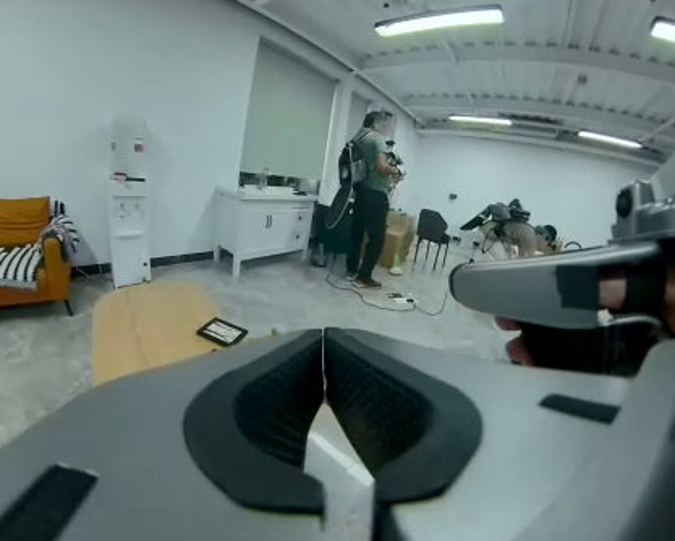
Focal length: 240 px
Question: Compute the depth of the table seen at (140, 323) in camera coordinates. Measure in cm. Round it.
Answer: 73 centimeters

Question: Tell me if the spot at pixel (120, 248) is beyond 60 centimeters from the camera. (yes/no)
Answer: yes

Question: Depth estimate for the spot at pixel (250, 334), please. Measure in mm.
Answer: 1501 millimeters

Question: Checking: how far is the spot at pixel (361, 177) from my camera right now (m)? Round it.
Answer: 2.07 meters

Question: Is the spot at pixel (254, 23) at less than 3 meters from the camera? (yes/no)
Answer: yes

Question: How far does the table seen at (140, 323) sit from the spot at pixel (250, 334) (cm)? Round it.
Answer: 81 centimeters

